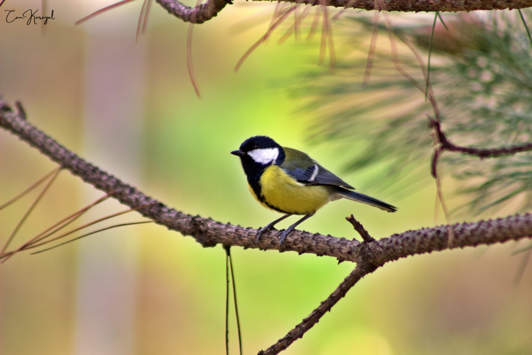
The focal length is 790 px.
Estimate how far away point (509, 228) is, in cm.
34.4
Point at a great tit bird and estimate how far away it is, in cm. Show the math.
Position in the image: (293, 182)
Opposite edges: (231, 153), (395, 211)
Apparent size = √((395 − 231)² + (211 − 153)²) = 174 px
Actual size ≈ 13.3 cm
Distance from the camera = focal length × actual size ÷ apparent size = 790 × 13.3 ÷ 174 = 60.4 cm
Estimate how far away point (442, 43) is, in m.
0.485
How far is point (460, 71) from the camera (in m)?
0.478
